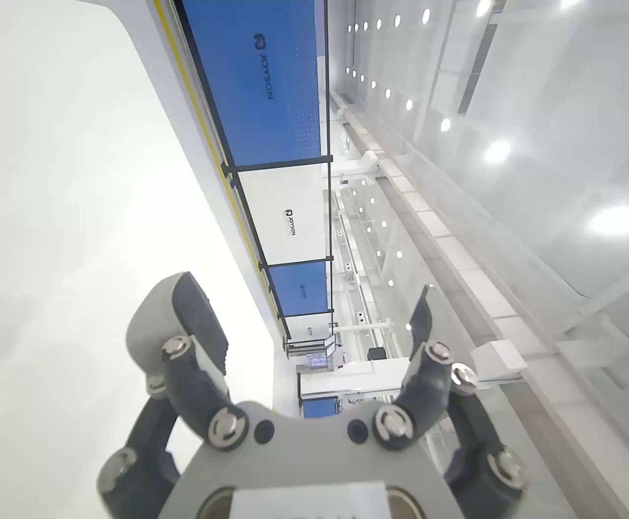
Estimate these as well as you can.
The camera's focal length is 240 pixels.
Prompt: What's the distance from my viewpoint to the surface at (251, 266) (metres)? Digits only.
Response: 2.69

Prompt: What's nearer the camera in this picture, the surface at (389, 77) or the surface at (322, 362)?
Response: surface at (322, 362)

Prompt: Along the viewing direction, how far away is the surface at (341, 86) (metres)? Digits only.
Response: 7.42

